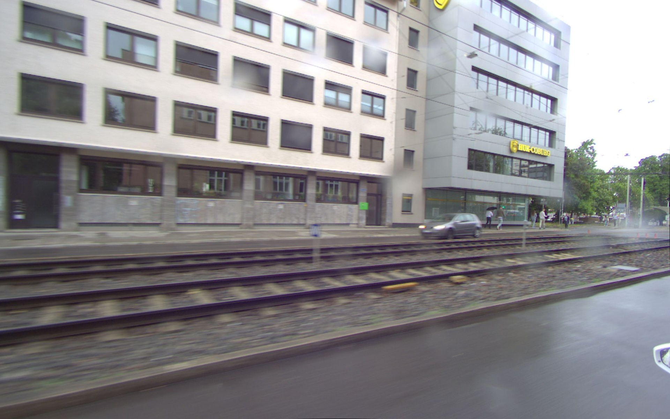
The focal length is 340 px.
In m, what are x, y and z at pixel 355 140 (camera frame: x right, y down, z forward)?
(1.25, -4.84, 24.15)

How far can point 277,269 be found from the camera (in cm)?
796

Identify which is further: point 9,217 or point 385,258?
point 9,217

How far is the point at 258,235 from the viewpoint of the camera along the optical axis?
16479 mm

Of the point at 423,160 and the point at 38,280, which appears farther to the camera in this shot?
the point at 423,160

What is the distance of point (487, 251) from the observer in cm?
1240

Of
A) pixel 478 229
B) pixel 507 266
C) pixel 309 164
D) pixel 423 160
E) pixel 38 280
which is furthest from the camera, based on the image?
pixel 423 160

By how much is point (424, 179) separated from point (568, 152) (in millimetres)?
43046

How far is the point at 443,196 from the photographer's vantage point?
29282 mm

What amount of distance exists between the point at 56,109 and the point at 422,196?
24608 mm

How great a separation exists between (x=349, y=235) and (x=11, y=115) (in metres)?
16.1

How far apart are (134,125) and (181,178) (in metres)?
6.96

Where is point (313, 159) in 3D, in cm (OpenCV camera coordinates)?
(-157, -330, 2250)

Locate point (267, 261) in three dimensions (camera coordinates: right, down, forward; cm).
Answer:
(-180, 121, 887)

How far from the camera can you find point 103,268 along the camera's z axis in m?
6.82

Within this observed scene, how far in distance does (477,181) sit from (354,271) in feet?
72.5

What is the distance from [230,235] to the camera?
16126 millimetres

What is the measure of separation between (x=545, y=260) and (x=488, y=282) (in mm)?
4320

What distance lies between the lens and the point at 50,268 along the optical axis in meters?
7.37

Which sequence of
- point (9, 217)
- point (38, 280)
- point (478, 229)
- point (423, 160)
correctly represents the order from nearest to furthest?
point (38, 280), point (9, 217), point (478, 229), point (423, 160)

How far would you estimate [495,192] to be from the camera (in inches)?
1316

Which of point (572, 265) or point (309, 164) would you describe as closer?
point (572, 265)

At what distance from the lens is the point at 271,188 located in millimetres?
24960
